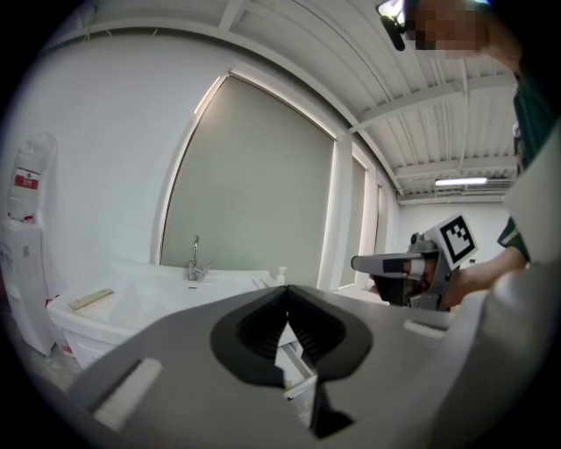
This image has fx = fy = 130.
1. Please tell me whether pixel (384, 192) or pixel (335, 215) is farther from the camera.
Pixel (384, 192) sits farther back.
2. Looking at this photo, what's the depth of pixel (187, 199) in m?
It's 0.76 metres away.
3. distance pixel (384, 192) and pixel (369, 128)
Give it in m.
Somewhere around 1.67 metres.
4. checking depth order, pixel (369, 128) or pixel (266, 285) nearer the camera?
That would be pixel (266, 285).
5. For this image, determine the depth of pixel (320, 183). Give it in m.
It's roughly 1.48 metres from the lens.
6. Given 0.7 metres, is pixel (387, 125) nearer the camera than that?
no
